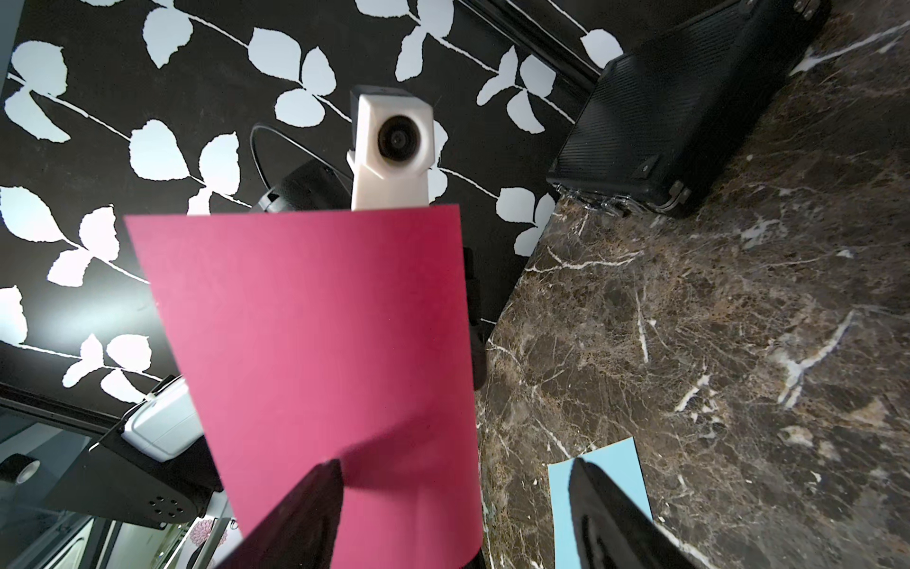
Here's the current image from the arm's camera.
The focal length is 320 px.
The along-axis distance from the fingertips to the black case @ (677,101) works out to 33.1cm.
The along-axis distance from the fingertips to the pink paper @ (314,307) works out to 0.9cm.
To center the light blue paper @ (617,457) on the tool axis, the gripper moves 16.3cm right and 18.8cm down.
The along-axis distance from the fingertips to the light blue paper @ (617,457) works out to 15.3cm.
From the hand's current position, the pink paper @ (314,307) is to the left.
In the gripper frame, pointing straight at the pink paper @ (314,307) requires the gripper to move up.
